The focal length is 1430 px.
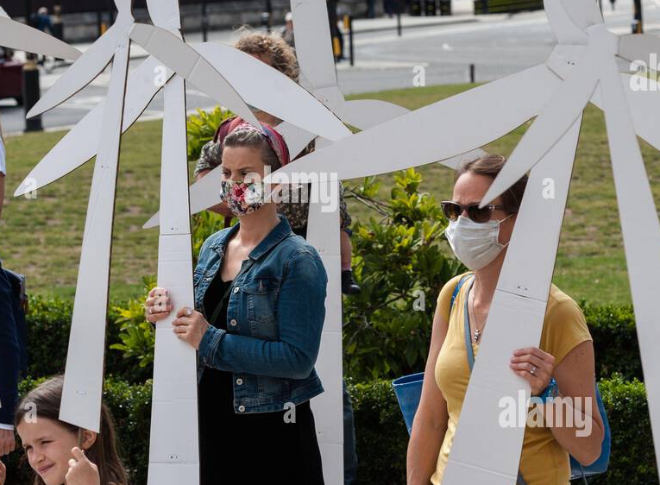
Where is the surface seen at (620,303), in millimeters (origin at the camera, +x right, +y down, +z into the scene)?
(1800, 376, 8916)

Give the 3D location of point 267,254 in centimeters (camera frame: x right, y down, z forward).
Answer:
(-18, 3, 403)

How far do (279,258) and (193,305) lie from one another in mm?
332

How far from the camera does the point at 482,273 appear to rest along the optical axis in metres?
3.76

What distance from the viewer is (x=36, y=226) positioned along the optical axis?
12.7 metres

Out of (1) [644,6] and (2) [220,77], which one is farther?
(1) [644,6]

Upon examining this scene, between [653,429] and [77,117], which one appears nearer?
[653,429]

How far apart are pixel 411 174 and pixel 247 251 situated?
276cm

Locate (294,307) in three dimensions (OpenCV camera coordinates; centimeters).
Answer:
(-10, 18, 398)

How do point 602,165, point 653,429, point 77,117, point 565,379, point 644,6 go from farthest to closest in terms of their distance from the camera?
point 644,6 > point 77,117 > point 602,165 > point 565,379 > point 653,429

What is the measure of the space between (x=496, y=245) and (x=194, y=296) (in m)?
0.85

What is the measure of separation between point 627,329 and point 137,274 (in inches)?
185

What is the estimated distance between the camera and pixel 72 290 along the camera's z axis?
33.4 feet

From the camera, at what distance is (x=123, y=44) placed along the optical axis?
151 inches

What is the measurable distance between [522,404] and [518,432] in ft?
0.21

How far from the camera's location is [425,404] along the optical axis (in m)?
3.93

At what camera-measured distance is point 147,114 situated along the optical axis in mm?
23564

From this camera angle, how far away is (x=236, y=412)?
13.5 ft

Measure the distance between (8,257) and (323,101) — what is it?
7.42m

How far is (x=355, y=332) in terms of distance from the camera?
6.50 metres

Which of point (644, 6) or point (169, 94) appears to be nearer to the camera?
point (169, 94)

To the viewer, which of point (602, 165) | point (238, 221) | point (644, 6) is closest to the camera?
point (238, 221)

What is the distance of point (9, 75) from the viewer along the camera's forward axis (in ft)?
85.0
